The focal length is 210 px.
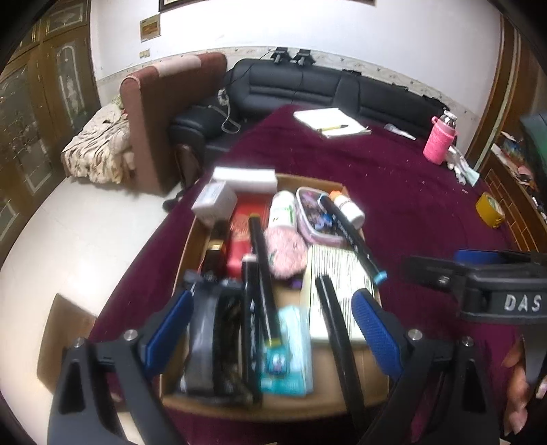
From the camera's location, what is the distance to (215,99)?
4.248 ft

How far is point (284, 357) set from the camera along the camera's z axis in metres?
0.145

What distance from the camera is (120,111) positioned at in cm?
158.7

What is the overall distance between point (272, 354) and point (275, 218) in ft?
0.463

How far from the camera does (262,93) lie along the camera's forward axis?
1.283 m

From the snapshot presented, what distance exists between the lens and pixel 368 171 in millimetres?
413

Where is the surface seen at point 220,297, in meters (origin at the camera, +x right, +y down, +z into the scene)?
(-0.044, 0.057, 0.169)

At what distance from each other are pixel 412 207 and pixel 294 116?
432 millimetres

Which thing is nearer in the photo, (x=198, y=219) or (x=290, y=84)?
(x=198, y=219)

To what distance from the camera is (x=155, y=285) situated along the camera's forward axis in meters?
0.214

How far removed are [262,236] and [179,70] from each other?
1.347m

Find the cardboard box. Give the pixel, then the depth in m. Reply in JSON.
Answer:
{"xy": [274, 406], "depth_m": 0.145}

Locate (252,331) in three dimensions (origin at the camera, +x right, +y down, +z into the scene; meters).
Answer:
(-0.017, 0.083, 0.160)

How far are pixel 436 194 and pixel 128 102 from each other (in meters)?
1.431

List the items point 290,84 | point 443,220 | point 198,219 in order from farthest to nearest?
point 290,84 → point 443,220 → point 198,219

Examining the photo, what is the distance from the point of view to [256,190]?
25.8 centimetres

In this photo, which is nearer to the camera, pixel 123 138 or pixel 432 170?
pixel 432 170

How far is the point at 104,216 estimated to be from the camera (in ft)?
4.100
